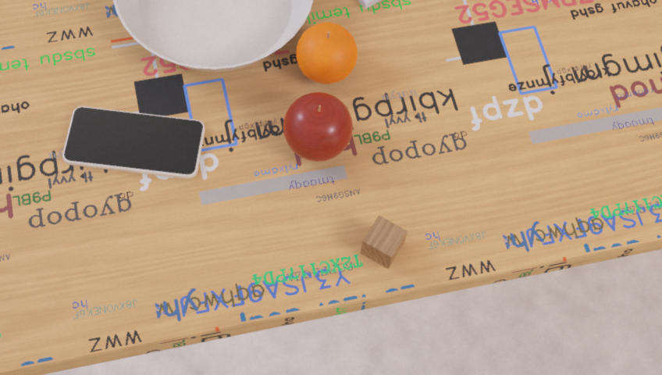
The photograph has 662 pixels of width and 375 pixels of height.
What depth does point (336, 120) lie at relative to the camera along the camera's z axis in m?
1.17

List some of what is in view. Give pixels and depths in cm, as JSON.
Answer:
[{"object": "phone", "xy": [134, 142], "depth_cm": 121.4}]

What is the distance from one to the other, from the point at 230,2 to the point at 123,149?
23.6cm

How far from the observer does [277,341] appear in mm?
2028

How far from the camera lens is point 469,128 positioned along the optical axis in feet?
4.11

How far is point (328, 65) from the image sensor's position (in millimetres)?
1218

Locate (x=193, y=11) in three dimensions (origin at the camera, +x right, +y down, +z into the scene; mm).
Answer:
(-166, -214, 1300)

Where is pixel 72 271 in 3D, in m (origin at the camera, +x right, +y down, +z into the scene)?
(-0.278, 0.090, 1.151)

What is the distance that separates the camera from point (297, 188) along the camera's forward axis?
1.21 metres

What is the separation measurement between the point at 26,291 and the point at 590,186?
0.64 metres

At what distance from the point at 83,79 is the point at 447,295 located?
103.4cm

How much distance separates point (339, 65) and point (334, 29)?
1.67 inches

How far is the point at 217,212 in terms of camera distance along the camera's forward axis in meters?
1.19

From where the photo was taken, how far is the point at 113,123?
4.013 ft

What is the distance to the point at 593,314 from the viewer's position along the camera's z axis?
2083 mm

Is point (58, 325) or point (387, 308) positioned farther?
point (387, 308)

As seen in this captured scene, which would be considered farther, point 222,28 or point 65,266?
point 222,28

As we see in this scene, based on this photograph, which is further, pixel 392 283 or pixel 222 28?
pixel 222 28
